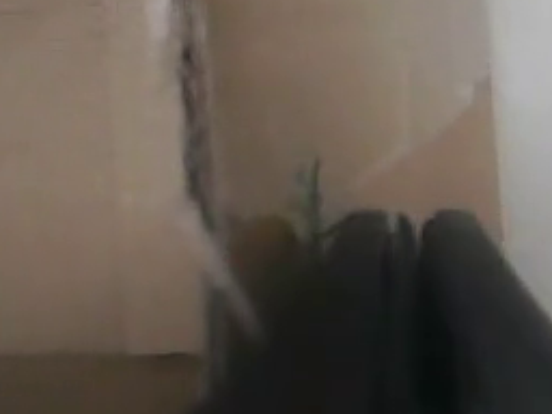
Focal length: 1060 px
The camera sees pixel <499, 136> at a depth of 271 millimeters.
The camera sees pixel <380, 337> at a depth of 90 millimeters.
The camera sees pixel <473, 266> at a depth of 101 millimeters.
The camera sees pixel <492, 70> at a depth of 268 millimeters.
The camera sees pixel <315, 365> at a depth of 85 millimeters.
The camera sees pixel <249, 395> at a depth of 81 millimeters.
